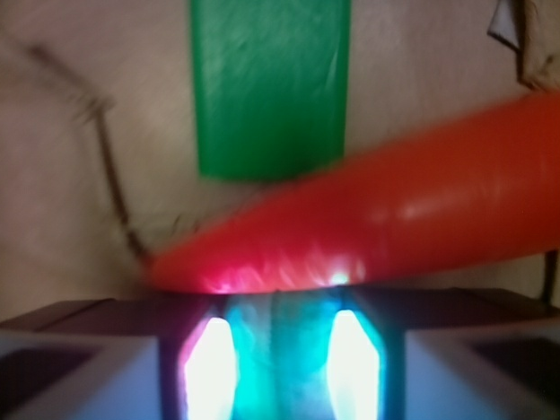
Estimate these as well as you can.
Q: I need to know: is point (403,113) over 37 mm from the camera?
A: yes
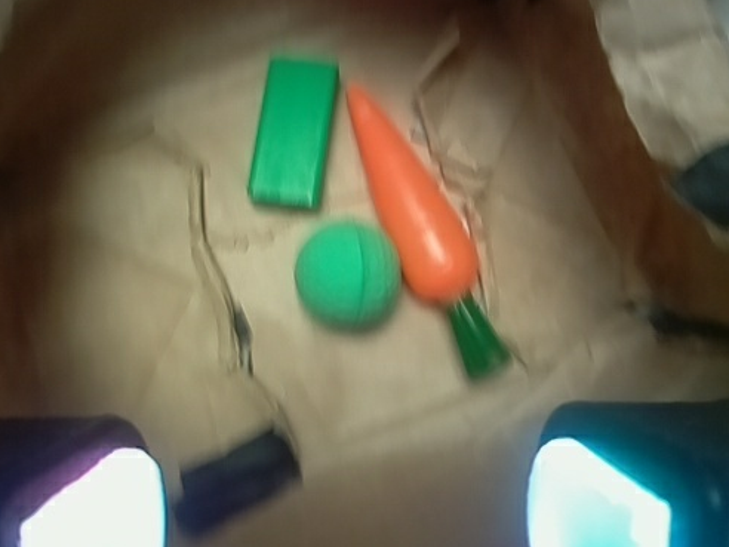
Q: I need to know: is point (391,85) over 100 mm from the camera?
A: yes
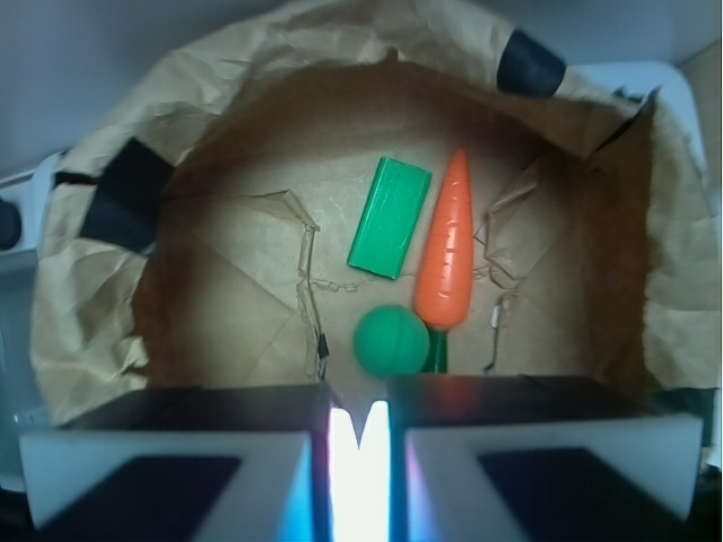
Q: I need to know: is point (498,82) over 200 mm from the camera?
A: no
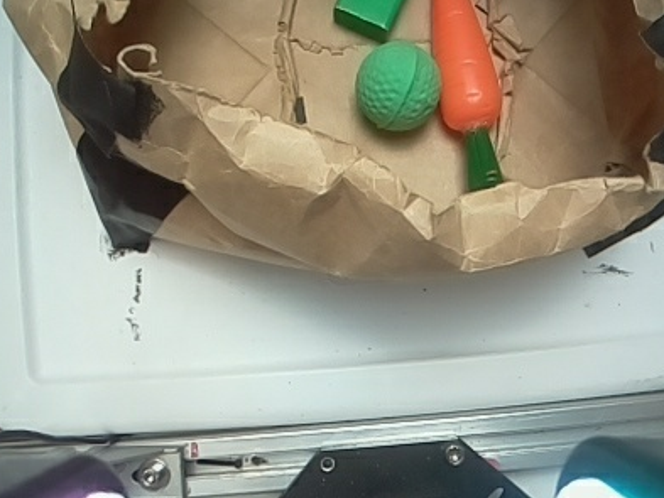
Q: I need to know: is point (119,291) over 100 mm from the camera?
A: yes
